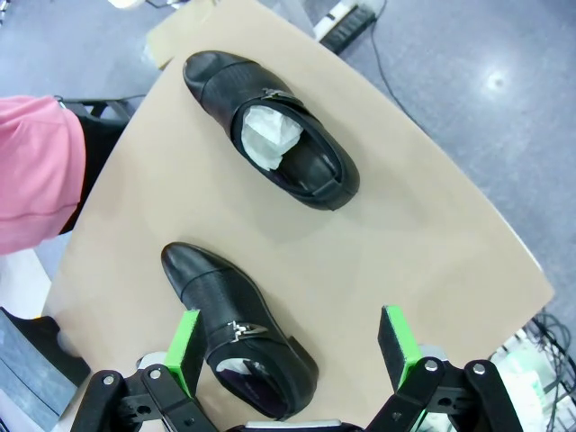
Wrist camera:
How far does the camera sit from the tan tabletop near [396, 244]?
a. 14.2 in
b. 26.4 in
a
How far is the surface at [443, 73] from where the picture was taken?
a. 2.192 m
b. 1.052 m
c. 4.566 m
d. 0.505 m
b
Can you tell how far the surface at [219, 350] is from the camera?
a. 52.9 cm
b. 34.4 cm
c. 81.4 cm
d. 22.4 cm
b
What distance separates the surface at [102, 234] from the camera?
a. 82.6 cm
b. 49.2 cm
b
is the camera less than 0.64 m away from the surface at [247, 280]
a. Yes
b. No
a
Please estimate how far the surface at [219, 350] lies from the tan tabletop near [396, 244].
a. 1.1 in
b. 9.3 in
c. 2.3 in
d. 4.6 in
b
